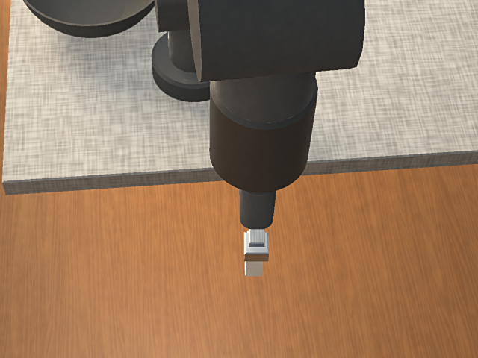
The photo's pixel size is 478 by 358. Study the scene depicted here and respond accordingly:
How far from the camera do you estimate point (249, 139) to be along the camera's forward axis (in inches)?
23.37

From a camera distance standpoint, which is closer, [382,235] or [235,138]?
[235,138]

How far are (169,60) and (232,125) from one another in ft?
2.064

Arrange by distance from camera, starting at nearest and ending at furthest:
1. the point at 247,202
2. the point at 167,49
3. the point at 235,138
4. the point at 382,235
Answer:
the point at 235,138 < the point at 247,202 < the point at 167,49 < the point at 382,235

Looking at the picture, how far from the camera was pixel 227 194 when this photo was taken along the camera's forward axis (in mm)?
1998

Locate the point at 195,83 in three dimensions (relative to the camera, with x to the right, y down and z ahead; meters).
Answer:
(-0.055, -0.120, 1.182)

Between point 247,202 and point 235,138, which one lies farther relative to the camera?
point 247,202

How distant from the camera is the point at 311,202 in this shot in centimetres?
199.3

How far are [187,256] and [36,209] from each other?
33.3 centimetres

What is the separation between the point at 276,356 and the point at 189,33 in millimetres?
845

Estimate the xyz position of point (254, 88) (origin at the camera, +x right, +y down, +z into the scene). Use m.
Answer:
(0.009, -0.053, 0.557)

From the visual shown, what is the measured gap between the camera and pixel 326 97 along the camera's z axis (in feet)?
4.004

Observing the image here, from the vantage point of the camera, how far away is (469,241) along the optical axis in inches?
76.77

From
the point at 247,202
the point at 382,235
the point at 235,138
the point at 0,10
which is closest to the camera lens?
the point at 235,138

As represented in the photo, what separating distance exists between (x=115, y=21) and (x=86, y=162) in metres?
0.186

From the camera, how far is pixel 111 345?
70.69 inches

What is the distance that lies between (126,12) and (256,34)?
0.812 metres

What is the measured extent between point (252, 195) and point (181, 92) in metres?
0.563

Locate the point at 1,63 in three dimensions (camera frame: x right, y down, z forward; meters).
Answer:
(-0.547, -0.268, 2.185)

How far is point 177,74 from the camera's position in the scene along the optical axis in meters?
1.189

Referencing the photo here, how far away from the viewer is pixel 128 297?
1.854 meters

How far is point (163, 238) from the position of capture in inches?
76.08

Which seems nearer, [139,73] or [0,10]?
[139,73]
